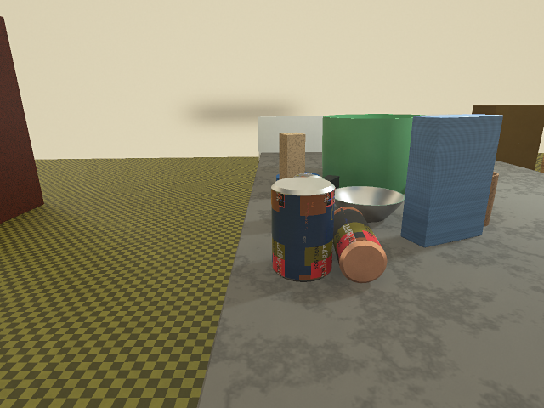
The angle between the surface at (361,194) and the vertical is 35°.
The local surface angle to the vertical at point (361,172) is 3°.
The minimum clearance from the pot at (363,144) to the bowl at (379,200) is 0.08m.
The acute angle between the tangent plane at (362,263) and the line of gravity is 0°.
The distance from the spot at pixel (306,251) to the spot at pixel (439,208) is 0.22m.
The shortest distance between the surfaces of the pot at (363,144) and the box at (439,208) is 0.19m.
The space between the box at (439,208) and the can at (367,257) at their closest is 0.06m.
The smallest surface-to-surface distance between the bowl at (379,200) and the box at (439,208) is 0.04m.
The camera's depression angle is 17°.
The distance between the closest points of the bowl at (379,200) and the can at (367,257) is 0.05m.
